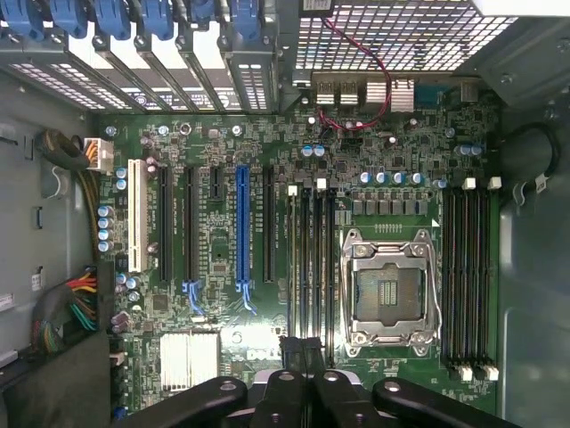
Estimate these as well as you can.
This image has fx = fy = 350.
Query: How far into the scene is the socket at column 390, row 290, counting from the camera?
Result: around 0.281 m
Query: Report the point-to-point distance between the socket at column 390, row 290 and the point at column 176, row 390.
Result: around 0.190 m
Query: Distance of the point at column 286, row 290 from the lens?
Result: around 0.282 m
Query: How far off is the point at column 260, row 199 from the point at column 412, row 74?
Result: around 0.144 m
